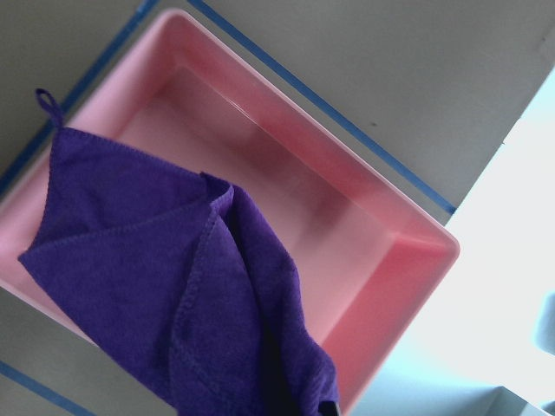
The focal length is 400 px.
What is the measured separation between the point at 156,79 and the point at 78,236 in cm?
21.3

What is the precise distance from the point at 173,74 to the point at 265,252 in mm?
268

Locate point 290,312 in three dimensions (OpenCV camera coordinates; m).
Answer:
(0.005, 0.045, 0.172)

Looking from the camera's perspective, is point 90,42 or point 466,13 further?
point 466,13

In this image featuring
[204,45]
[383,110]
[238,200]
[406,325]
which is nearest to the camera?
[238,200]

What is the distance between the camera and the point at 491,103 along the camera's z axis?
46.8 centimetres

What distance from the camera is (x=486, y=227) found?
0.49m

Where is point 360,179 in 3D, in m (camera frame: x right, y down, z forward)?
(0.076, -0.025, 0.375)

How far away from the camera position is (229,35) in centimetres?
41.1

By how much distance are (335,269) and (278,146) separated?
0.15 m

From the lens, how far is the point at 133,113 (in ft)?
1.26

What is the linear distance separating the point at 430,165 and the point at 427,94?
0.08m

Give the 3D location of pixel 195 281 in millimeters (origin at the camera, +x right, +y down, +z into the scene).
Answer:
(-40, 36, 195)

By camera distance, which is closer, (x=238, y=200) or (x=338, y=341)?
(x=238, y=200)

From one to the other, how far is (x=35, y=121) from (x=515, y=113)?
0.52 m

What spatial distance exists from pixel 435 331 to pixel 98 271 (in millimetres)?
405

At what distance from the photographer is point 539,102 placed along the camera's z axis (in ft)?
1.58

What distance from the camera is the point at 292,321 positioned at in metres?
0.17

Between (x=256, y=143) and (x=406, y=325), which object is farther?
(x=256, y=143)

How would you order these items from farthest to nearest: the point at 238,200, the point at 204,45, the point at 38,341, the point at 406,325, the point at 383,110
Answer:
the point at 383,110 → the point at 38,341 → the point at 406,325 → the point at 204,45 → the point at 238,200

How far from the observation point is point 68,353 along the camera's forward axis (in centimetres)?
39.1

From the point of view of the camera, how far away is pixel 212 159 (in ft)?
1.34

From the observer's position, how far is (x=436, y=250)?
39.5cm
